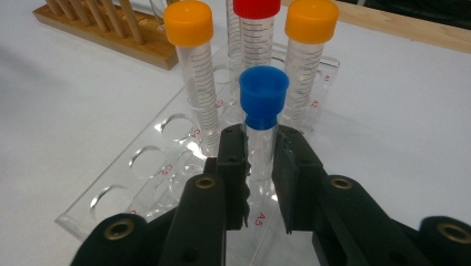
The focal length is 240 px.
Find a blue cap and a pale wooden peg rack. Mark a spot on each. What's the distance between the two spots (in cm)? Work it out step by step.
Blue cap: at (263, 81), depth ≈ 6.5 cm
Pale wooden peg rack: at (144, 41), depth ≈ 27.2 cm
Difference across the image ≈ 14.2 cm
Depth difference = 27.2 − 6.5 = 20.7 cm
Straight-line distance = √(difference across the image² + depth difference²) = √(14.2² + 20.7²) = 25.1 cm
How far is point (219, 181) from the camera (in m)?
0.071
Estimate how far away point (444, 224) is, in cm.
5.7
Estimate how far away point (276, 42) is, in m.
0.285
